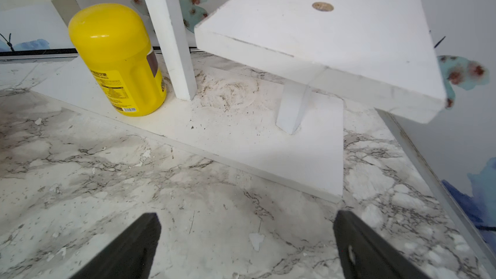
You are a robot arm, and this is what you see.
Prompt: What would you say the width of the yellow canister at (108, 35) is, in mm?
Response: approximately 71 mm

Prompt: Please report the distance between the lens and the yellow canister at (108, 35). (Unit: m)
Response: approximately 0.194 m

